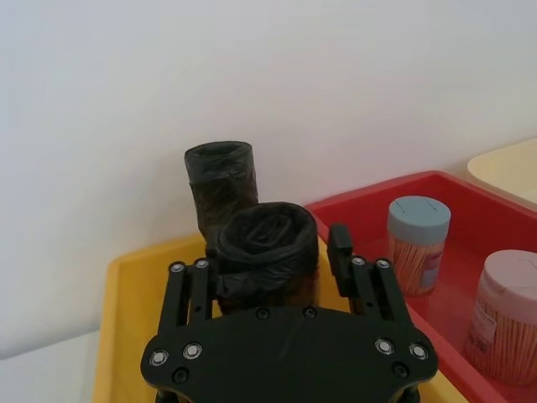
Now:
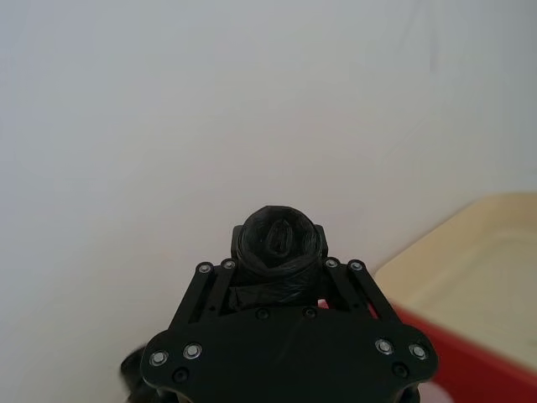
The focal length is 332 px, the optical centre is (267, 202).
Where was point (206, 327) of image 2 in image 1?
on the gripper
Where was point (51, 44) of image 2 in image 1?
out of view
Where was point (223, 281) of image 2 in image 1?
on the gripper
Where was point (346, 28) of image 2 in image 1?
out of view
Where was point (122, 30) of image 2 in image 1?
out of view
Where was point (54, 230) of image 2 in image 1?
out of view
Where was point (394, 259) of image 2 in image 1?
[496, 155]
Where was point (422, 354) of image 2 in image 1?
on the gripper
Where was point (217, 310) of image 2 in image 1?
on the gripper
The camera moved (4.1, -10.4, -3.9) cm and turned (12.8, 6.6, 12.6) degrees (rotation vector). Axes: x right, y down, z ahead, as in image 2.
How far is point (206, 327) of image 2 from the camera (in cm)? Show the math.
Same point in image 1: it moves with the camera, so can't triangulate
Depth ≈ 11.6 cm
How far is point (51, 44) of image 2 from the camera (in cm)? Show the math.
Same point in image 1: out of view, so can't triangulate
Depth ≈ 24.2 cm
